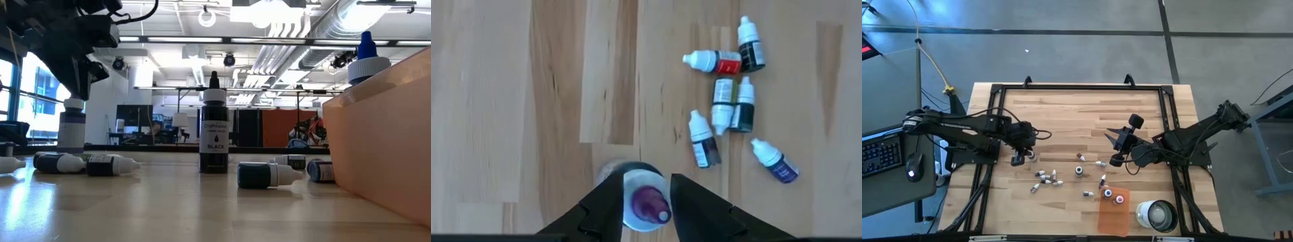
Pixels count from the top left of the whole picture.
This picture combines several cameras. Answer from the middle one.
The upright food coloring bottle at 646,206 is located 10 millimeters from the end effector's fingertips.
